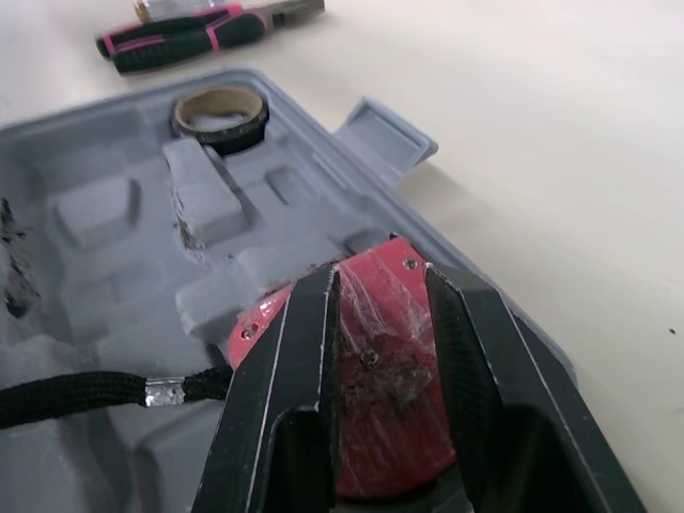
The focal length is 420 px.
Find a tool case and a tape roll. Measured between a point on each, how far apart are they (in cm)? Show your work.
Tool case: at (126, 296), depth ~ 12.7 cm
Tape roll: at (229, 100), depth ~ 18.6 cm
Offset across the image ~ 8.3 cm
Depth offset = 18.6 - 12.7 = 5.9 cm
Total distance = sqrt(offset across the image**2 + depth offset**2) = sqrt(8.3**2 + 5.9**2) = 10.2 cm
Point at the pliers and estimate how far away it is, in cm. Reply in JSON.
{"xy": [153, 45], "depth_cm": 24.1}
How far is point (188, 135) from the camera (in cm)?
16.4
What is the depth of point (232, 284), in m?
0.114
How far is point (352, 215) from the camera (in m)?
0.142
